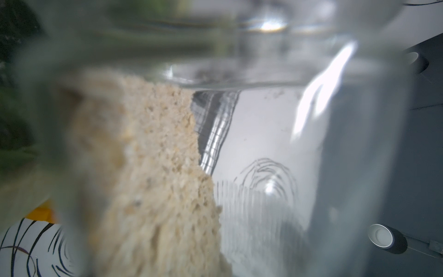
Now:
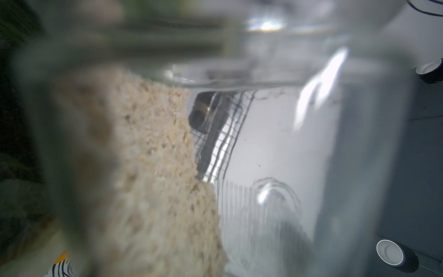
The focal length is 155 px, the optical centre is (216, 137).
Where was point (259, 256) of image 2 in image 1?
on the gripper
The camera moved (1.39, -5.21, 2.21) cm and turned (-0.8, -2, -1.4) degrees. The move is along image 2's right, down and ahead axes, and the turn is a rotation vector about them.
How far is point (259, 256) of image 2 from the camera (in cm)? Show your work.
In image 1: it moves with the camera, so can't triangulate
Depth by eye ≈ 7.0 cm
